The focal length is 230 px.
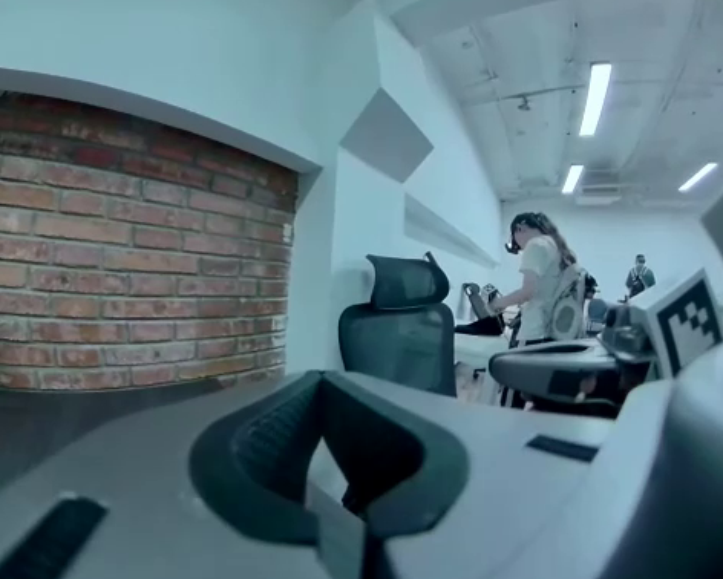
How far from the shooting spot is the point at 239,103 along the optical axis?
0.395m

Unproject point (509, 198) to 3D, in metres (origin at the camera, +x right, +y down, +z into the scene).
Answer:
(3.361, -1.912, 4.596)

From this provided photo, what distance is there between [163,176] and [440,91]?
2.301m

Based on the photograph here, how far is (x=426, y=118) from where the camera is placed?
75.3 cm

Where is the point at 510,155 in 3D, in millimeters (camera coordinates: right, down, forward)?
(2532, -2080, 3165)

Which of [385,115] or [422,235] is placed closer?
[385,115]

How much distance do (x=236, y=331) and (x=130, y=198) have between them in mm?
456

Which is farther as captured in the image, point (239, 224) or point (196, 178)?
point (239, 224)

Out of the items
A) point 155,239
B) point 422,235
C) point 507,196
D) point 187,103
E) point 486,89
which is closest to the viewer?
point 187,103

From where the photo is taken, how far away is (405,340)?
2.278ft

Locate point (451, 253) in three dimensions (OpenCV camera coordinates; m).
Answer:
(0.896, -0.341, 2.255)

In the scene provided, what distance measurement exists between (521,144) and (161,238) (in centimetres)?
436.0

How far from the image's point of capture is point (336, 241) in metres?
0.640

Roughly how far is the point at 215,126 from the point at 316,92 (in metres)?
0.379

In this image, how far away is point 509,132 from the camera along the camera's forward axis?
8.504 feet

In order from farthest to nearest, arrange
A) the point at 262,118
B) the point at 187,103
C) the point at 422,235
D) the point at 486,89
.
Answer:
1. the point at 486,89
2. the point at 422,235
3. the point at 262,118
4. the point at 187,103

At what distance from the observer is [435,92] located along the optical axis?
1519 mm

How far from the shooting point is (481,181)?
2796 millimetres

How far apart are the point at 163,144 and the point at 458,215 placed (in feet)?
6.357

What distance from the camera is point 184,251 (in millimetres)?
470

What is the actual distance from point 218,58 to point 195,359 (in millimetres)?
783

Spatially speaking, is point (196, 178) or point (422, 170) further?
point (422, 170)

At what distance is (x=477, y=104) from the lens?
6.953 feet
